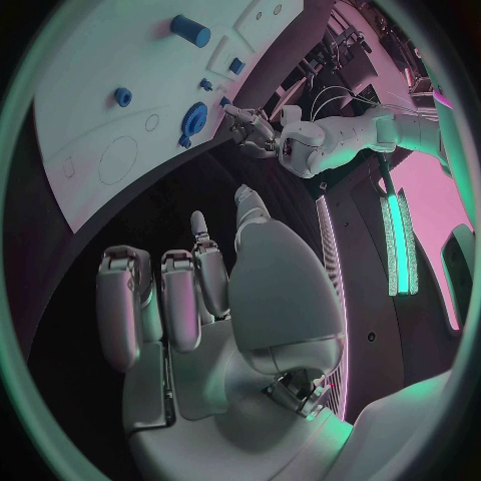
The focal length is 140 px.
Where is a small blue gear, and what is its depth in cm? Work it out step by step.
Pixel: (194, 120)
Edge pixels: (187, 135), (203, 103)
Span in pixels = √((203 − 187)² + (135 − 103)²) = 36 px
Actual span ≈ 5.7 cm
Distance from the camera = focal length × actual span / span in pixels = 140 × 5.7 / 36 = 22.2 cm
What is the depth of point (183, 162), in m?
0.339
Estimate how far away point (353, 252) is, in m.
1.403
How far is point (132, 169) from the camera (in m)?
0.164
